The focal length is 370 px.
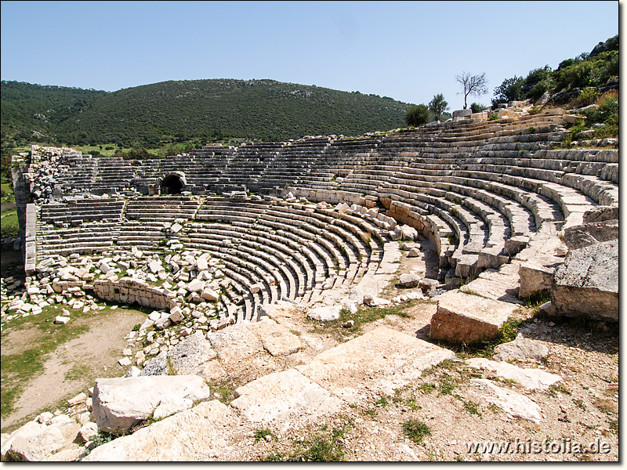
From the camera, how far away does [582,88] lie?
59.9 ft

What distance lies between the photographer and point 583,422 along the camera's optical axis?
2.47 m

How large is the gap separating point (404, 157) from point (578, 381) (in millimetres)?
13737

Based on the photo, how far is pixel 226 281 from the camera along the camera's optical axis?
11.4 meters

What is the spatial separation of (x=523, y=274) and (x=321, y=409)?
2955mm

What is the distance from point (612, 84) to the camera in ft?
52.0

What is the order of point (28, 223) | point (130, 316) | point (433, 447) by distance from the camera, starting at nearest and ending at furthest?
point (433, 447), point (130, 316), point (28, 223)

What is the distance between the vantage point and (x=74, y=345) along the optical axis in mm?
9383

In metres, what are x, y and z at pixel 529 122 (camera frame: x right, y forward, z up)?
(7.69, 13.13, 4.01)

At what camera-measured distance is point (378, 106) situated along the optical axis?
56.3m

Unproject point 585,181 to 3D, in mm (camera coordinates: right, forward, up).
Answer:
(5845, 7934, 1156)

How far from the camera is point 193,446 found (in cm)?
252

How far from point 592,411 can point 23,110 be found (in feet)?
224

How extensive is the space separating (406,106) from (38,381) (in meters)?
60.7

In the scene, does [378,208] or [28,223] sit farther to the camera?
[28,223]

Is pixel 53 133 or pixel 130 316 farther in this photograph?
pixel 53 133

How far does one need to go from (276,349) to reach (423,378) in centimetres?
170

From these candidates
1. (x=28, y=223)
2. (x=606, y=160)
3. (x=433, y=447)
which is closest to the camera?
(x=433, y=447)

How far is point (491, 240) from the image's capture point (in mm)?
6910

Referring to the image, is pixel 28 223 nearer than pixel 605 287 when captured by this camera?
No

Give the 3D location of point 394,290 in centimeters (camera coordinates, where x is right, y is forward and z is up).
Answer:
(149, 676, -101)

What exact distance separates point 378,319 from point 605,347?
243 centimetres

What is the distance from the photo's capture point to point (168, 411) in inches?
118
